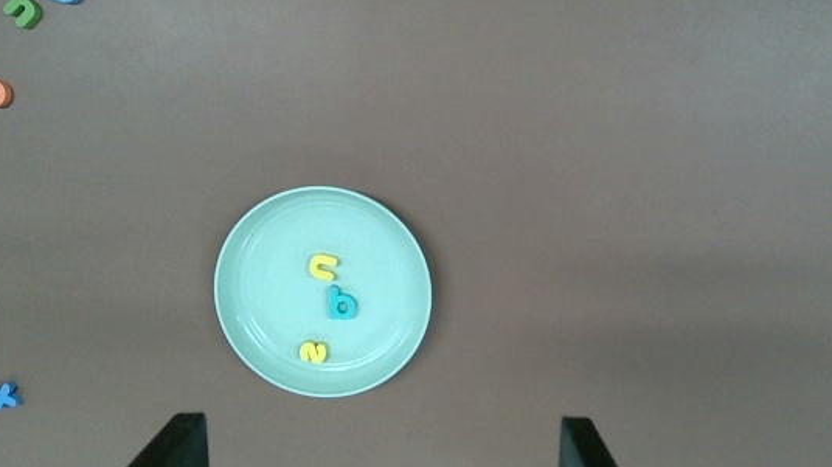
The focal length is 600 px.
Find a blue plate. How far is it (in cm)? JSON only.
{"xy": [275, 306], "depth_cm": 56.9}
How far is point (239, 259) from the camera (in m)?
0.556
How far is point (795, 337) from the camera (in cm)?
56.7
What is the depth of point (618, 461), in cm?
59.1
